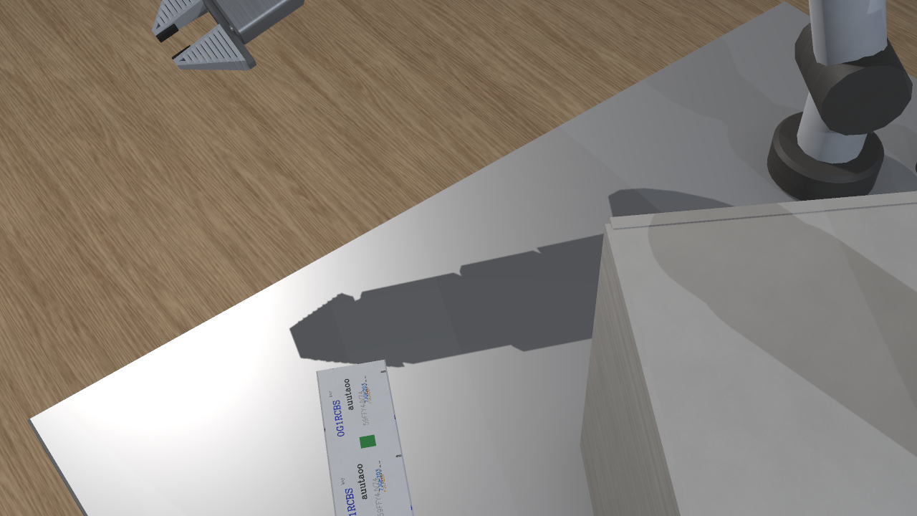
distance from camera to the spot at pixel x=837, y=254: 57.8cm
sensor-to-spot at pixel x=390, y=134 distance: 205.3cm
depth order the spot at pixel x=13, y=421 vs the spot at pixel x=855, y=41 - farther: the spot at pixel x=13, y=421
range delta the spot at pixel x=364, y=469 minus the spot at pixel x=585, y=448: -18.2cm
